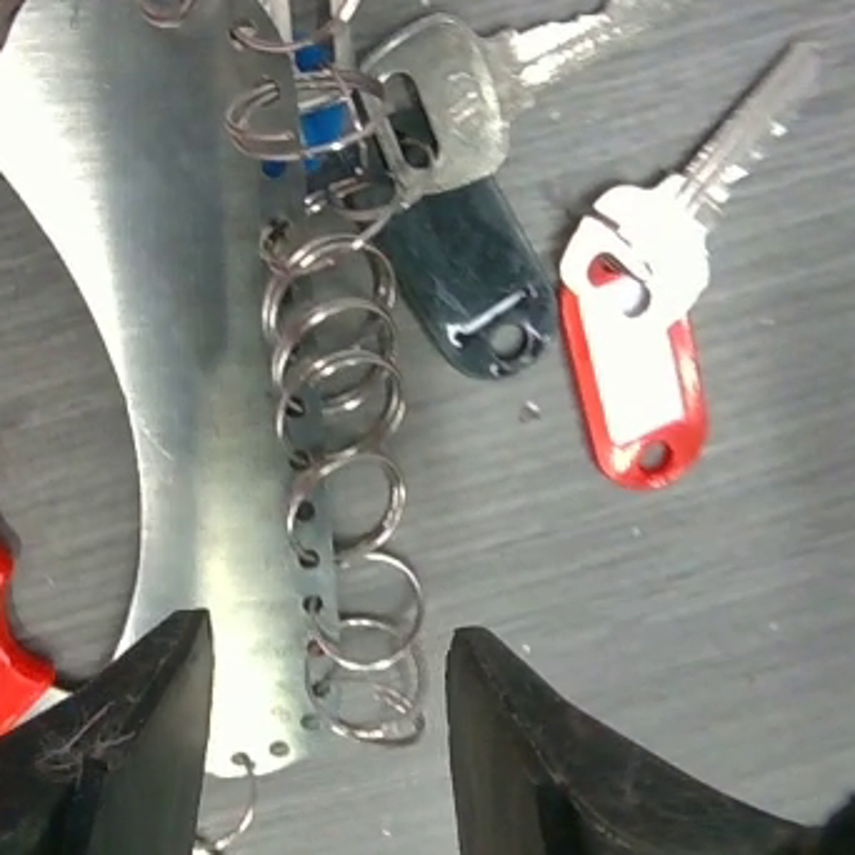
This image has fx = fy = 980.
### If a finger tracing straight across the picture must touch the dark-tagged key at (466,283) before the red-tagged key at (641,358), does it start from the right or left?
Left

### If someone looks at a mirrored copy of this photo, which side, left or right, should they search for the red-tagged key at (641,358)?
Left

